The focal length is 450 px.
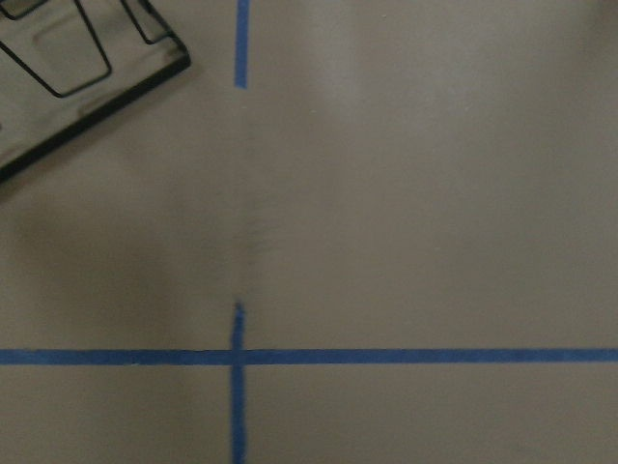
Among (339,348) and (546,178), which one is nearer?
(339,348)

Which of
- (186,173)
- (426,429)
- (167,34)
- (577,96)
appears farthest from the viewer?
(577,96)

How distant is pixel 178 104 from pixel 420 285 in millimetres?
230

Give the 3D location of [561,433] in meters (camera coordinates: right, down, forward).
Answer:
(0.175, 0.138, 0.310)

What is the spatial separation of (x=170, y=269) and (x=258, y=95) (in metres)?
0.152

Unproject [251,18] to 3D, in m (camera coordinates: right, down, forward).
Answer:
(-0.048, -0.179, 0.374)

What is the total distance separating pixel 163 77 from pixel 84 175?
0.316 ft

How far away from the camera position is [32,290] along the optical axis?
0.303 meters

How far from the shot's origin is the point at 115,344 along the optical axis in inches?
11.78

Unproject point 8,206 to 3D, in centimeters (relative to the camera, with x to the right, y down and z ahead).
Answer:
(-21.2, -2.0, 31.5)

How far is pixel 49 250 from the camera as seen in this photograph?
0.311 m

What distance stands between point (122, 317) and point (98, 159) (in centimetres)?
11.8

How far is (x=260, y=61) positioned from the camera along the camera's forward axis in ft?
1.194

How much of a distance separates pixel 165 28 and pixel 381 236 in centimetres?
23.7

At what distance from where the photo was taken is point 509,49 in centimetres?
39.0

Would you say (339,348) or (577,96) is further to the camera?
(577,96)

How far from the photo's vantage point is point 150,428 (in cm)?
28.8

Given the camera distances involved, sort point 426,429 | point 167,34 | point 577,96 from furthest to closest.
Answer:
point 577,96, point 167,34, point 426,429

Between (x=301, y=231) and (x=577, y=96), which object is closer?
(x=301, y=231)

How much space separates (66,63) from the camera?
342mm

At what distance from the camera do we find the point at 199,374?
29.9 cm

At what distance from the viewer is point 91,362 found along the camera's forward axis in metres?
0.295

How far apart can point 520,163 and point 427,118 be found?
84 mm
